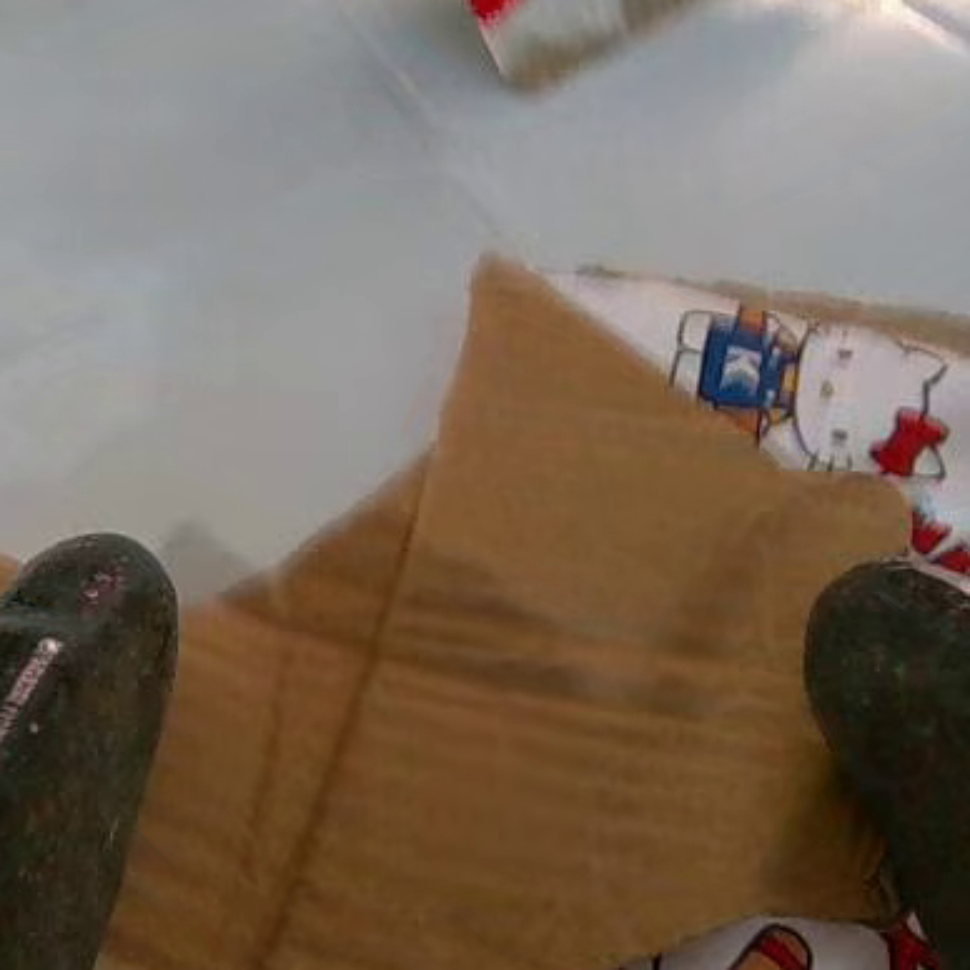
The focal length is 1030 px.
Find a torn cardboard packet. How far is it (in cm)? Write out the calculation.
Location: (497, 662)
Endpoints: (221, 591), (760, 911)
Size in pixels = sqrt((760 - 221)**2 + (911 - 591)**2) = 627 px
Real size ~ 6.8 cm
Depth = focal length * real size / size in pixels = 1030 * 6.8 / 627 = 11.2 cm
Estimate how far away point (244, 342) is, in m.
0.172
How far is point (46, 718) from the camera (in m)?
0.070
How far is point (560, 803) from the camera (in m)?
0.099
